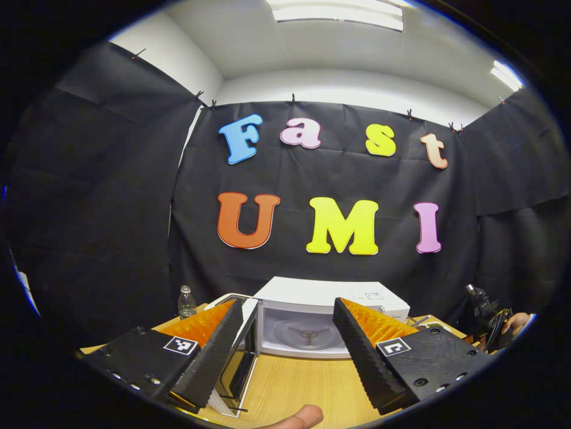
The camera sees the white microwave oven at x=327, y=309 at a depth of 0.380 metres.
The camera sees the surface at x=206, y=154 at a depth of 0.910 metres.
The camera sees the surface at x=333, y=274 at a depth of 0.776 metres.
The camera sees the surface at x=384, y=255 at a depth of 0.748 metres.
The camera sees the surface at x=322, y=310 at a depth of 0.382 metres.
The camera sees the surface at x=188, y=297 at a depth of 0.460 metres.
